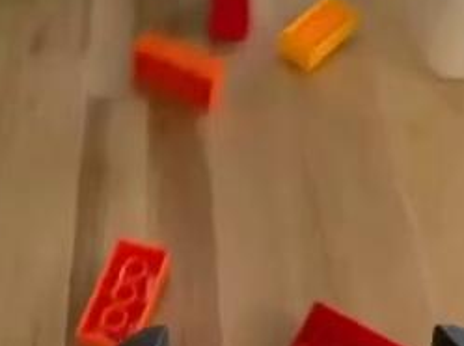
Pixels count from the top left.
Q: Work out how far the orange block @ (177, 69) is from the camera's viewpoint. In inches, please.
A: Approximately 16.7 in.
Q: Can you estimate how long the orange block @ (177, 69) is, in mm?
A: close to 67 mm
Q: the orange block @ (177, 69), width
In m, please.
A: Somewhere near 0.038 m.
